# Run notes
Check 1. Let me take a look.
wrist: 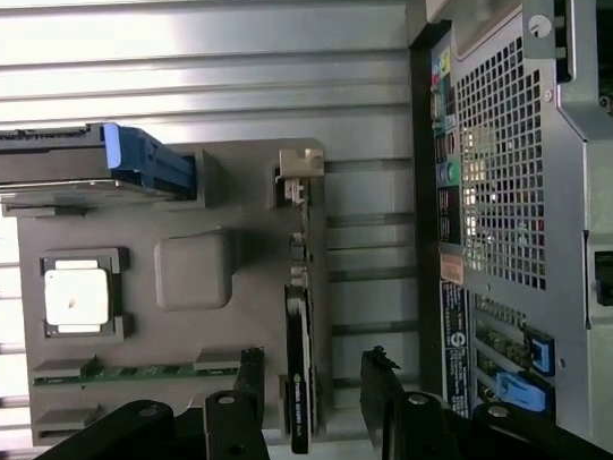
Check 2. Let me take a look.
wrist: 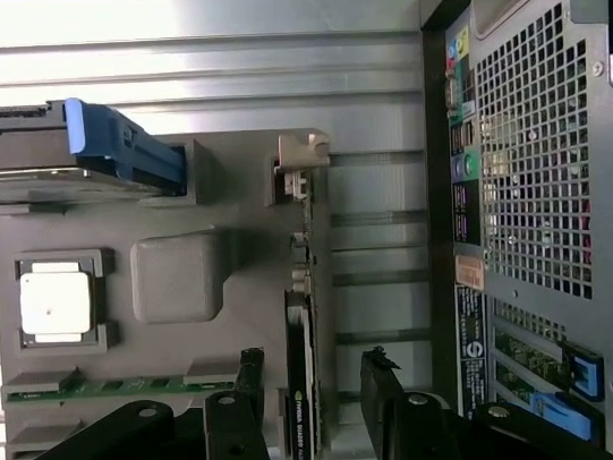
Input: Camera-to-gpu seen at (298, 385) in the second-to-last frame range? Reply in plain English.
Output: The gpu seen at (298, 385) in the second-to-last frame appears at a camera distance of 24.5 centimeters.
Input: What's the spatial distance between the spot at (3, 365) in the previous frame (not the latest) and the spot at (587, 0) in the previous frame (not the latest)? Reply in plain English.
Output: A string stretched from the spot at (3, 365) in the previous frame (not the latest) to the spot at (587, 0) in the previous frame (not the latest) would measure 40.7 centimeters.
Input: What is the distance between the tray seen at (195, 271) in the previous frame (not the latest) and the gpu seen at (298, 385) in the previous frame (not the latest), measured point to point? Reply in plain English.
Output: A string stretched from the tray seen at (195, 271) in the previous frame (not the latest) to the gpu seen at (298, 385) in the previous frame (not the latest) would measure 10.5 centimeters.
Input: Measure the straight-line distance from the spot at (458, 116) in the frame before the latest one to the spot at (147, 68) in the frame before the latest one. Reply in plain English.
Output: In the real scene, the spot at (458, 116) in the frame before the latest one and the spot at (147, 68) in the frame before the latest one are separated by 21.5 centimeters, point to point.
